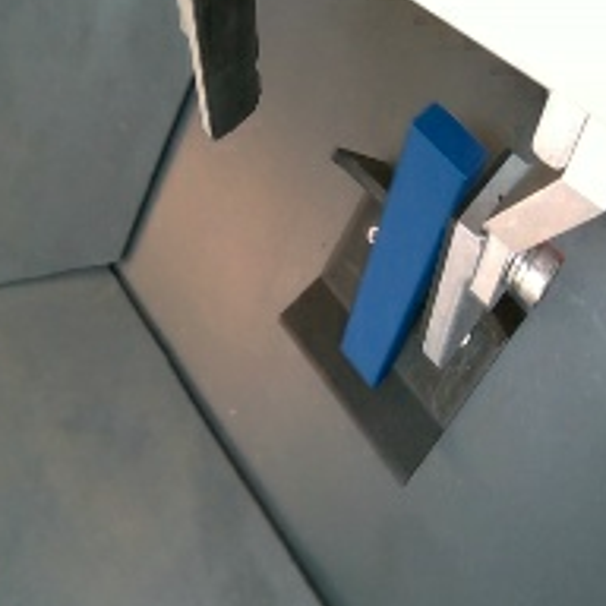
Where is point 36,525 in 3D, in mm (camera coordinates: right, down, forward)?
(-217, 136, 398)

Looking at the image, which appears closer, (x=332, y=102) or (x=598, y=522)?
(x=598, y=522)

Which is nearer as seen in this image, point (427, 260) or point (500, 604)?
point (427, 260)

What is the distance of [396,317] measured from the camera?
281mm

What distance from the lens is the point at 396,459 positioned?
1.032 ft

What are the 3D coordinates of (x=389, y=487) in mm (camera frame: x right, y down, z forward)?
(63, 100, 356)

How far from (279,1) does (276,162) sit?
3.55 inches

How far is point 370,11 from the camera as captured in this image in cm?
33.6

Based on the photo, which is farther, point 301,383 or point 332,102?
point 301,383

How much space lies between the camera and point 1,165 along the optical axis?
0.426 metres

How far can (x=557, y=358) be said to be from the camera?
29.5 cm

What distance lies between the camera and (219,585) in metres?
0.385

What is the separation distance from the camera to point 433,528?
0.341 metres

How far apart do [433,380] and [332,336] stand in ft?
0.235

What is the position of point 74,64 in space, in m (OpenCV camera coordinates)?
(-0.185, -0.145, 0.396)

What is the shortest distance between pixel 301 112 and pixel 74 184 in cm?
21.6

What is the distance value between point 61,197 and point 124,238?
0.197 feet

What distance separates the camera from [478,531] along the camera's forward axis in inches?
12.83

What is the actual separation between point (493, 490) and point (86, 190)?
1.248ft

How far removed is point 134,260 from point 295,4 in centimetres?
23.2

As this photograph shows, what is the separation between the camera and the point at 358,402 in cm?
32.7

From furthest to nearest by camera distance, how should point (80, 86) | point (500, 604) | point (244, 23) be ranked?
point (80, 86) → point (500, 604) → point (244, 23)

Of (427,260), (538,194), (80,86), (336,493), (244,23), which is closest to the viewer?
(538,194)
